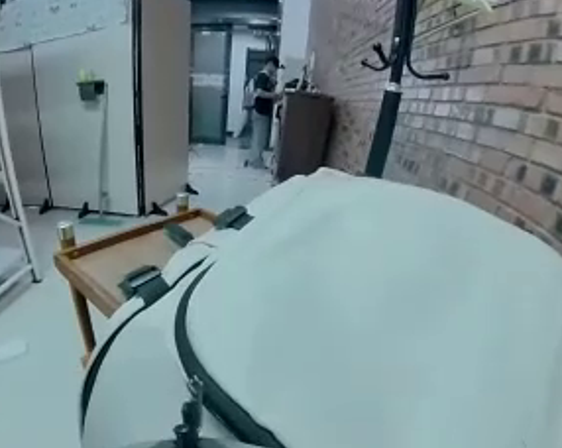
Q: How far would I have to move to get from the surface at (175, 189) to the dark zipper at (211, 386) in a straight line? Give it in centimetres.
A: The distance is about 278.5cm.
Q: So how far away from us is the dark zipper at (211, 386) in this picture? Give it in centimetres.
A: I'd estimate 14.9cm.
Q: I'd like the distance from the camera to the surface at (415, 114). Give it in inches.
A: It's about 51.9in away.
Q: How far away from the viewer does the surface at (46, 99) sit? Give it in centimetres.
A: About 180.7cm from the camera.
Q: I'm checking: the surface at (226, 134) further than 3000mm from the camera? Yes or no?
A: Yes
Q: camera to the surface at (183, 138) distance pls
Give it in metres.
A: Looks like 2.737m.
